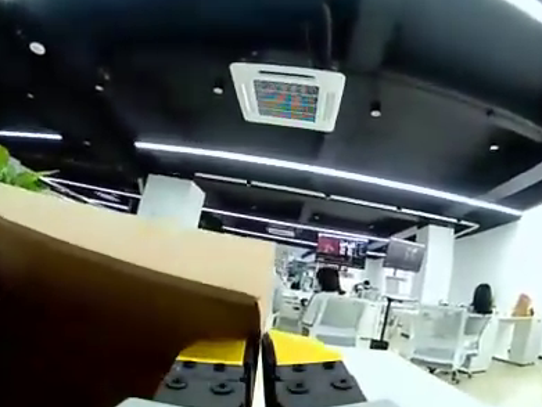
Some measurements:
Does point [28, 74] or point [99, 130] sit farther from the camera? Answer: point [99, 130]
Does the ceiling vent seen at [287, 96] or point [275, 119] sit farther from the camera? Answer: point [275, 119]
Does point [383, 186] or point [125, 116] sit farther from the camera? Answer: point [383, 186]
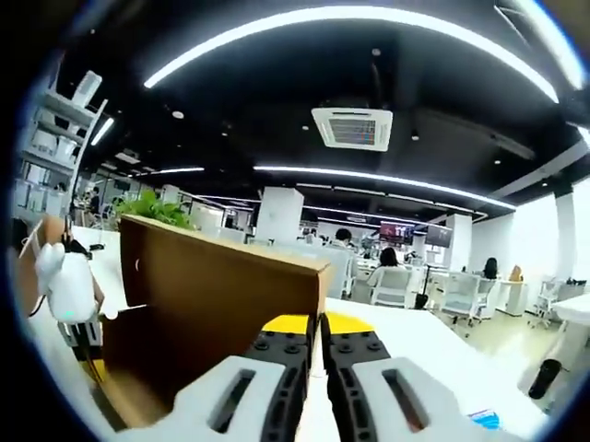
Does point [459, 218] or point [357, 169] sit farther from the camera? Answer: point [459, 218]
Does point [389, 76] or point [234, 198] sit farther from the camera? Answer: point [234, 198]
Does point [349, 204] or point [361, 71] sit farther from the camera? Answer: point [349, 204]
